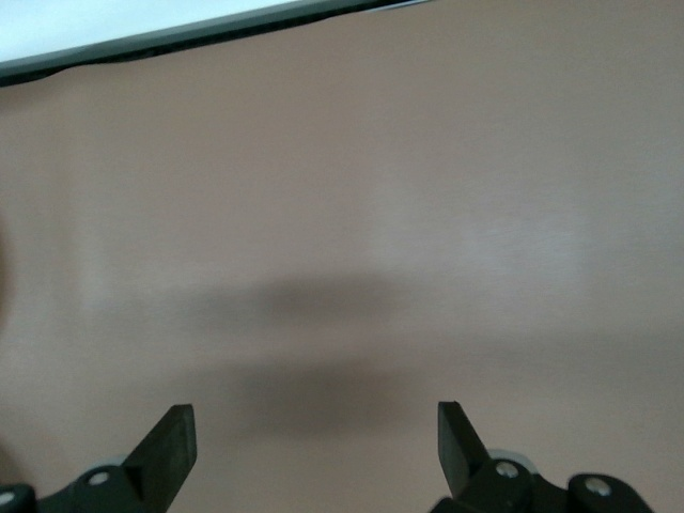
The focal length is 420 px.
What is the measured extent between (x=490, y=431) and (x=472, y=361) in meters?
0.045

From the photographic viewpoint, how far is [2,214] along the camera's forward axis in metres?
0.323

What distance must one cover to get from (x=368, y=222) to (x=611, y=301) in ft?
0.531

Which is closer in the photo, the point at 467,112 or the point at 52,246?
the point at 467,112

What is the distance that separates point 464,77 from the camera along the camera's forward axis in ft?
0.905

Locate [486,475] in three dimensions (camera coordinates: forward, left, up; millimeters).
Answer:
(102, -35, -54)

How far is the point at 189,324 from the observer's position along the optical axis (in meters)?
0.296

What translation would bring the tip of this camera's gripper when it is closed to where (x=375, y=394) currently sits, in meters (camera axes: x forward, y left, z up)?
(0.111, -0.032, -0.031)

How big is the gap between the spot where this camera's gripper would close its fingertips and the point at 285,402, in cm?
12.9

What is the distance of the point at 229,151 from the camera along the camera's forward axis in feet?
0.978

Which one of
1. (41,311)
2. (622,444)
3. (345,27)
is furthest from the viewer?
(41,311)

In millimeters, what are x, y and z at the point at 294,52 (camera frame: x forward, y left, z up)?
(294, 36, 147)

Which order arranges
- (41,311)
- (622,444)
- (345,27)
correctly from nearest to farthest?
(622,444)
(345,27)
(41,311)

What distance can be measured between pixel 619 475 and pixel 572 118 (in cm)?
22.5

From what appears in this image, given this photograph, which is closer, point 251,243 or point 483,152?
point 483,152

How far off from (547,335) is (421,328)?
79mm

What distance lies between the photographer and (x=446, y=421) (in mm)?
134

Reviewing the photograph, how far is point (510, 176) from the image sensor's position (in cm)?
26.8

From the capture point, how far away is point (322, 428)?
27.9cm

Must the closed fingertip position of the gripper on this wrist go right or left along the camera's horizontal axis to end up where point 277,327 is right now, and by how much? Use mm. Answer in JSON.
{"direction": "left", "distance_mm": 36}

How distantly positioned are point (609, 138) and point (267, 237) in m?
0.233

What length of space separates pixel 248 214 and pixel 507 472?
0.236 meters

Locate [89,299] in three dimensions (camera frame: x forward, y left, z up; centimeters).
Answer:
(30.9, 19.2, -3.1)

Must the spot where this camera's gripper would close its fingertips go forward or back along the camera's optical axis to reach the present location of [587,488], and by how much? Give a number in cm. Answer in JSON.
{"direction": "back", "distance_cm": 6.9}

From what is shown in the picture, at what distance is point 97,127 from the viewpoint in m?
0.315

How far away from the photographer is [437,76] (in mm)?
278
